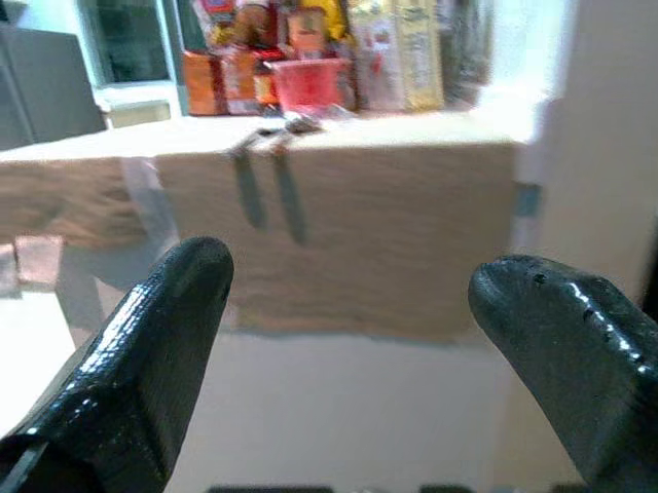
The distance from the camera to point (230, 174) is 406 mm.
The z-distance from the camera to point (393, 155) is 370 mm.
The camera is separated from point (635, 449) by 61 mm.
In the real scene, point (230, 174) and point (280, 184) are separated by 50 mm, point to point.
